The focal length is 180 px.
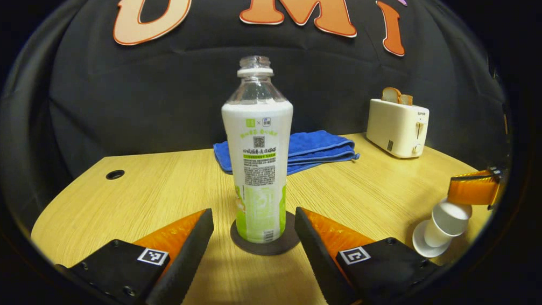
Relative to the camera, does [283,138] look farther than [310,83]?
No

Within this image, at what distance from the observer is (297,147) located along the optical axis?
375 mm

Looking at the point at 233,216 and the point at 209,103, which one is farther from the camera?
the point at 209,103

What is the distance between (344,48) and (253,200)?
52.3cm

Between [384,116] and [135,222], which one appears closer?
[135,222]

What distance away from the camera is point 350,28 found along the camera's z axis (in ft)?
1.129

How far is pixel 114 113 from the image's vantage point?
12.97 inches

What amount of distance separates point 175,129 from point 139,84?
6.89 inches

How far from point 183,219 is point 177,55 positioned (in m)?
0.414

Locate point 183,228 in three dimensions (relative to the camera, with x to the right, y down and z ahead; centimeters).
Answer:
(-6.4, 6.7, 10.6)

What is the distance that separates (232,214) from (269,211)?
0.340ft

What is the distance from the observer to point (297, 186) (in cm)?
29.5

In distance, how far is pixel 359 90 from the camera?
1.567ft

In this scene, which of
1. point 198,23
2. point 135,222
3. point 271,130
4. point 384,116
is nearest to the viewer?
point 271,130

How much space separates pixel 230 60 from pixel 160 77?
0.187 m

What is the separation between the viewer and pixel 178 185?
0.291m

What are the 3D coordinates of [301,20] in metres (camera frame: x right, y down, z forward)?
(0.099, -0.406, 0.337)

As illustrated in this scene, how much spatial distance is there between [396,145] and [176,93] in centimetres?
58.0

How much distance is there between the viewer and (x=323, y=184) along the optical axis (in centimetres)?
29.7

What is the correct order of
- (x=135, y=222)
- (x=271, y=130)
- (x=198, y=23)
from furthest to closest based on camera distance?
1. (x=198, y=23)
2. (x=135, y=222)
3. (x=271, y=130)

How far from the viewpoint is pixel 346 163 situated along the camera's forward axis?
36.8 cm

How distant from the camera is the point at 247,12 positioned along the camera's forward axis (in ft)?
0.971

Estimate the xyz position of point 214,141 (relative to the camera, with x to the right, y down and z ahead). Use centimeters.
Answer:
(-15.7, -3.2, 45.9)
